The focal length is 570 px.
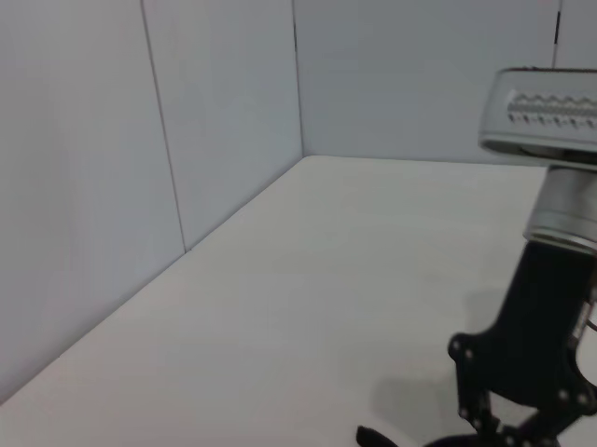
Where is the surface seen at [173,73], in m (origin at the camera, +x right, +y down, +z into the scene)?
(-0.133, -0.171, 0.637)

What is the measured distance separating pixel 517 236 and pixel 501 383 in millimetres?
387

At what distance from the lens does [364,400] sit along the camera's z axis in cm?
45.1

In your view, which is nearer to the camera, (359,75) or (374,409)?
(374,409)

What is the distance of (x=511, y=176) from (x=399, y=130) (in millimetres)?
190

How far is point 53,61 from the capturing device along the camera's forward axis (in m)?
0.485

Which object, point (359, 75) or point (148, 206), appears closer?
point (148, 206)

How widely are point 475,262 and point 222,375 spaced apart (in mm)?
317

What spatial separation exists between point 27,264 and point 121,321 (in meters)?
0.119

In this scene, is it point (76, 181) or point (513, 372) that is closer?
point (513, 372)

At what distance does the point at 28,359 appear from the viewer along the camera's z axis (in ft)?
1.665

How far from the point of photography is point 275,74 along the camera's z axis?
877mm

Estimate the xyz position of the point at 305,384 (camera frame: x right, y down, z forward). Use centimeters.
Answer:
(1.1, 13.2, 47.3)

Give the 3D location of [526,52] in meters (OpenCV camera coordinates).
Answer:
(0.334, -0.248, 0.818)

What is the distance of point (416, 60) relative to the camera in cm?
88.0

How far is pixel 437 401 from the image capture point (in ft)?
1.460

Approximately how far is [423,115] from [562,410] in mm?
662

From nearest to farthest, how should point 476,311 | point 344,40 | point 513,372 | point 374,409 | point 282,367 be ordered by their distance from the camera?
point 513,372 < point 374,409 < point 282,367 < point 476,311 < point 344,40

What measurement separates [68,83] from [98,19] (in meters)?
0.071

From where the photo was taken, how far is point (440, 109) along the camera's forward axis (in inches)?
35.44

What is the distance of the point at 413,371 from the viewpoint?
1.575 ft

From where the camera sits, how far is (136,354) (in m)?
0.525

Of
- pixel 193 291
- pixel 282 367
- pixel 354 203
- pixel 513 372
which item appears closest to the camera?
pixel 513 372
